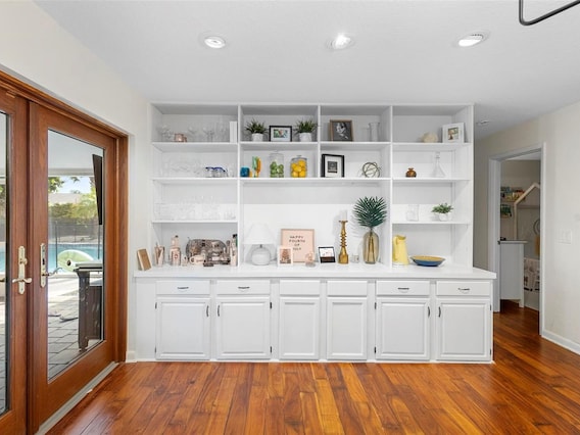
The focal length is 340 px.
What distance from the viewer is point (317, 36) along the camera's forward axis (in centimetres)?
207

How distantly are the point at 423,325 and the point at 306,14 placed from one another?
104 inches

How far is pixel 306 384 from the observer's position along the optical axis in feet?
8.77

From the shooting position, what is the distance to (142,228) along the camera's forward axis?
317 cm

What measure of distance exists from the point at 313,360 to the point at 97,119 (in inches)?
105

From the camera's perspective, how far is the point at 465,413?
91.5 inches

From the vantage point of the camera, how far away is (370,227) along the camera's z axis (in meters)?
3.46

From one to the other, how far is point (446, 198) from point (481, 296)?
1.10 m

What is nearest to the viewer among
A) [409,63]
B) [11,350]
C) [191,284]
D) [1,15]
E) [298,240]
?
[1,15]

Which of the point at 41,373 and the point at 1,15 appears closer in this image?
the point at 1,15

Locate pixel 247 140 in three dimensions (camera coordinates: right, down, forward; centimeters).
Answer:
(-44, -80, 349)

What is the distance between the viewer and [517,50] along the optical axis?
225cm

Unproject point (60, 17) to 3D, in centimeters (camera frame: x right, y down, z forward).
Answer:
(-131, -114, 191)

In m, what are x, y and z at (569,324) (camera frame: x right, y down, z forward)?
(2.80, 1.07, 3.42)

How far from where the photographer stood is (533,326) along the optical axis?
4.09 meters

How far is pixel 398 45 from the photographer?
2183 millimetres

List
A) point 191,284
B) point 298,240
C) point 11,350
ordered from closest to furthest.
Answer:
point 11,350
point 191,284
point 298,240

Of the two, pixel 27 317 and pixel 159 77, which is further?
pixel 159 77

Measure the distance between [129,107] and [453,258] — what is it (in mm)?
3516

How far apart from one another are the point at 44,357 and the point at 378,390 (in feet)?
7.62

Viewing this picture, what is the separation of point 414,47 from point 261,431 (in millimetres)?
2638

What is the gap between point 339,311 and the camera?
3.05 metres

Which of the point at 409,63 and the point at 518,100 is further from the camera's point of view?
the point at 518,100
